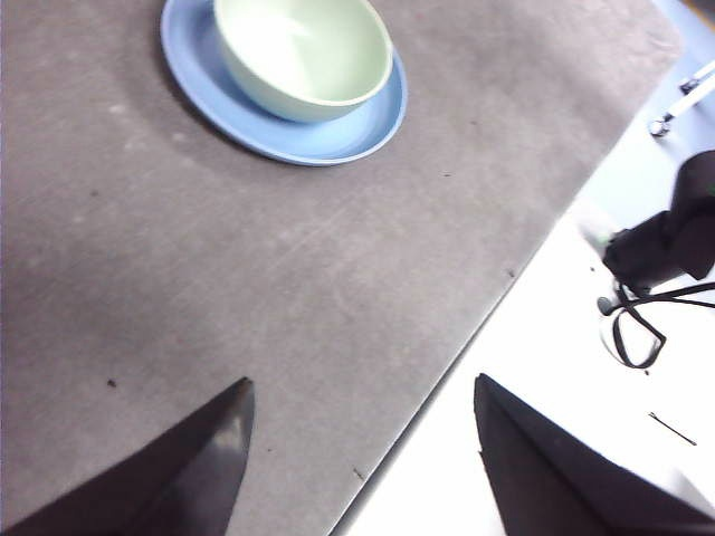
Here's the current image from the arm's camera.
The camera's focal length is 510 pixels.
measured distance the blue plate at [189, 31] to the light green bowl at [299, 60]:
94 millimetres
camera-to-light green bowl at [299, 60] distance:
444 millimetres
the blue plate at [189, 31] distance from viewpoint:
392 millimetres
